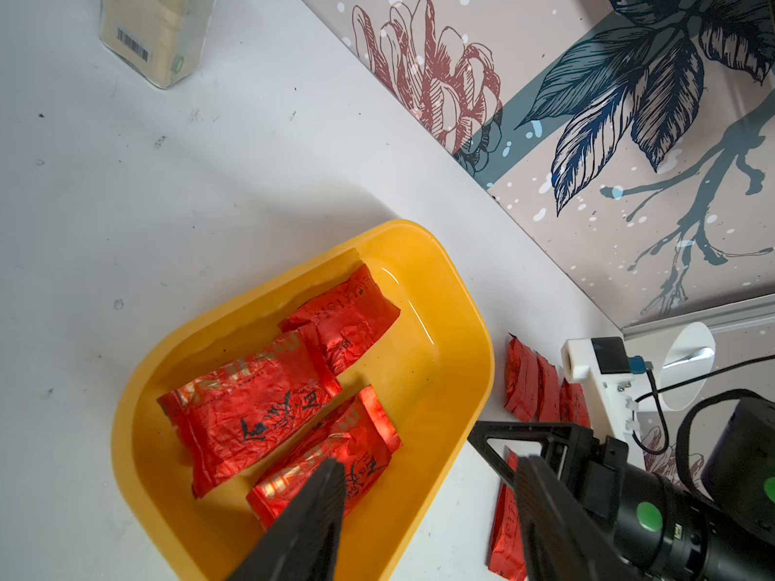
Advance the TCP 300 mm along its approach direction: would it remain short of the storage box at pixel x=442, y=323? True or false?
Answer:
False.
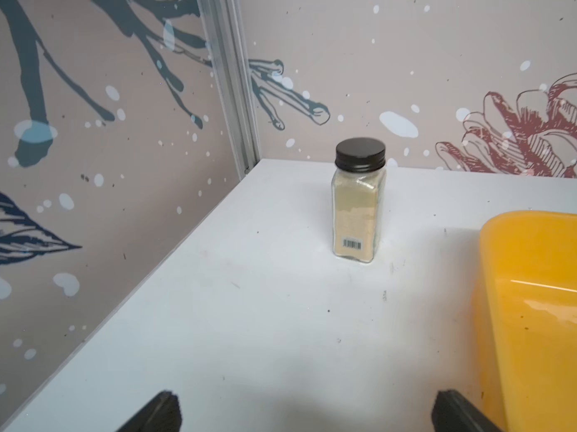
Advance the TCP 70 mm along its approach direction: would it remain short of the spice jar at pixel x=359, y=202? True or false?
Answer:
True.
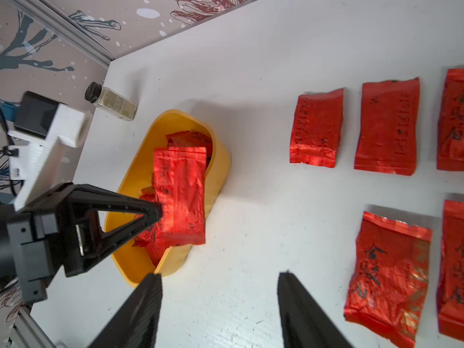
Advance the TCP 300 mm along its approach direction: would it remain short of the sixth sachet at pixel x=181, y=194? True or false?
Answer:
False.
